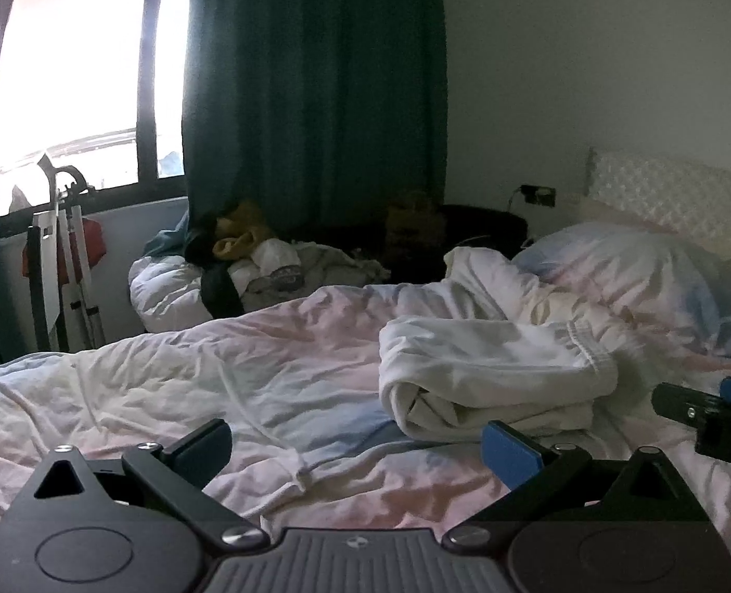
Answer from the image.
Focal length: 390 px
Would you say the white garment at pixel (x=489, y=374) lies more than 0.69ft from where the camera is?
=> yes
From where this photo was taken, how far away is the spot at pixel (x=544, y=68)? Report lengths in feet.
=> 5.1
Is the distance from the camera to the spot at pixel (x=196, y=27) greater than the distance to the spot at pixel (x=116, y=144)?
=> no
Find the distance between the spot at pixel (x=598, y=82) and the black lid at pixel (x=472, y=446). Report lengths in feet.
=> no black lid in this image
